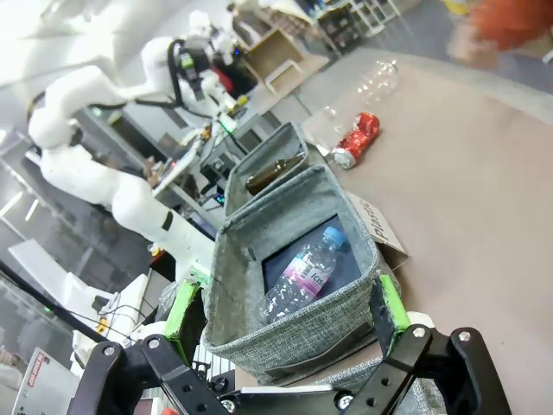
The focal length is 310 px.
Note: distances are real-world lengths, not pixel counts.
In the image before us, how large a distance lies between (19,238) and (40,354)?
86.53 inches

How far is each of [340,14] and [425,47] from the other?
7.232ft

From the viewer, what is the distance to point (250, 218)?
0.556 metres

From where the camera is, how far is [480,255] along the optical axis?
0.298 m

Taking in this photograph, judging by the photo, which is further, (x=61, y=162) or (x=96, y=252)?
(x=96, y=252)

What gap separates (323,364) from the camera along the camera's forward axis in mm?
329

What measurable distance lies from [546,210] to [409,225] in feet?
0.626

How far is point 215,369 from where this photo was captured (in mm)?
689

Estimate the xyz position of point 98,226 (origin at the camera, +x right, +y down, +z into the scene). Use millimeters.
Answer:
(-2074, 145, 3248)

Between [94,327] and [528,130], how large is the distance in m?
1.282

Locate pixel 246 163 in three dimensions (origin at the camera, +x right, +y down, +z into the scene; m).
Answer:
(-0.084, -0.140, 0.856)

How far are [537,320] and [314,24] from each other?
5.191 m

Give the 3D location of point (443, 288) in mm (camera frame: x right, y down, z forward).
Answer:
(185, 82, 309)

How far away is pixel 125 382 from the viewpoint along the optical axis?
90 millimetres

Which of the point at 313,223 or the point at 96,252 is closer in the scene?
the point at 313,223

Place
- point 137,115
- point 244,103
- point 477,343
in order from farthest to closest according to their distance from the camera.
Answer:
point 137,115
point 244,103
point 477,343

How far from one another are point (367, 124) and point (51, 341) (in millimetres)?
3073

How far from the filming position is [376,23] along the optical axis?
14.391 feet

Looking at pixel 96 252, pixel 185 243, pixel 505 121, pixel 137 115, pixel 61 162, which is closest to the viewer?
pixel 505 121

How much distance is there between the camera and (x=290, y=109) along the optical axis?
10.402 ft

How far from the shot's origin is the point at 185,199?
2.327 metres

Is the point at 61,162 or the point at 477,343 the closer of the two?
the point at 477,343

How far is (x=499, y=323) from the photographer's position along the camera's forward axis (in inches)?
9.27
